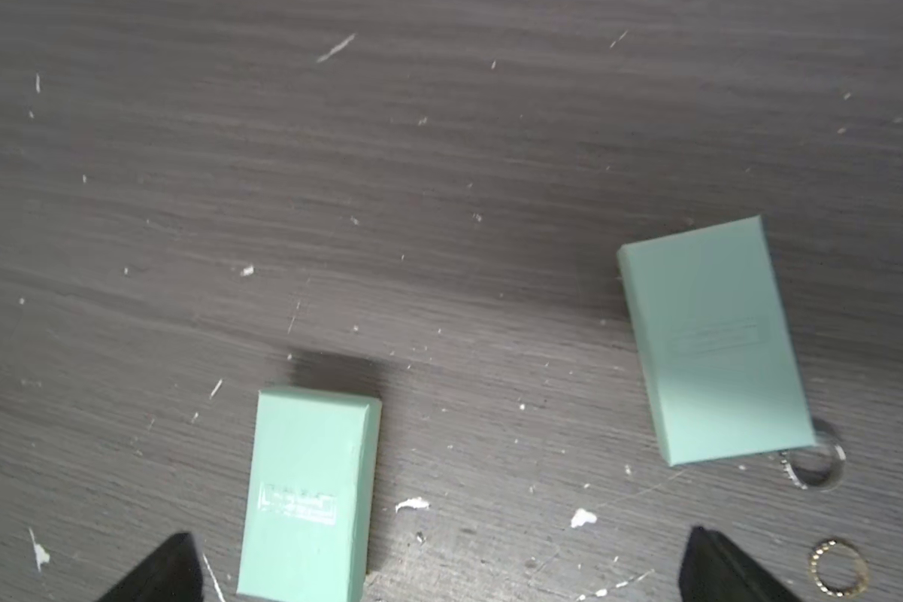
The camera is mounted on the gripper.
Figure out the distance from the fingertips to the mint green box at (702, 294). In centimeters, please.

Approximately 14.1 centimeters.

